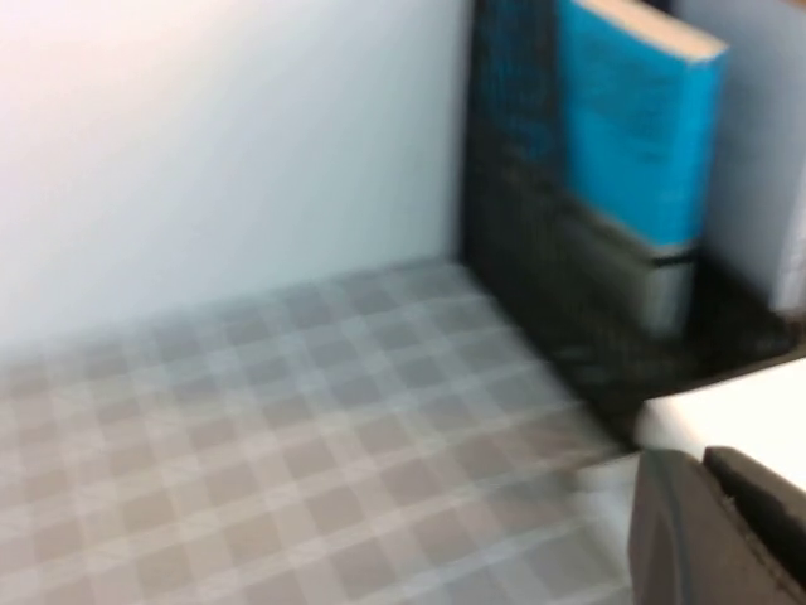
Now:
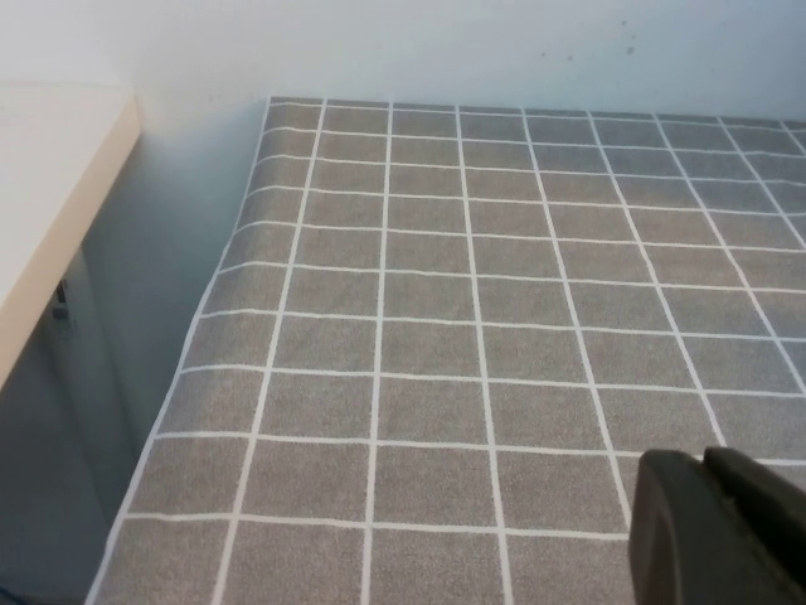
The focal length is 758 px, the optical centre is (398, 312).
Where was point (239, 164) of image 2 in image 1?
out of view
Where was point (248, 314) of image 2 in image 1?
out of view
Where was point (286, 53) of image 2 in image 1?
out of view
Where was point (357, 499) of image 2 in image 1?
out of view
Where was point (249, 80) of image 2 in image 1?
out of view
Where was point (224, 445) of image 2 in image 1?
out of view
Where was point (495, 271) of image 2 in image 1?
out of view
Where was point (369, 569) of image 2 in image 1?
out of view
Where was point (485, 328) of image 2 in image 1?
out of view
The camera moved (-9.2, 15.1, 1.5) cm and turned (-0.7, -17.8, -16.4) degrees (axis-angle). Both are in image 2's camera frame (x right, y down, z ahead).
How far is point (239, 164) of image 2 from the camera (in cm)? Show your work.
Match in image 1: out of view, so can't triangulate
Depth: about 49.1 cm
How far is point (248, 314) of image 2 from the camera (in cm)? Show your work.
Match in image 1: out of view, so can't triangulate
Depth: about 31.0 cm
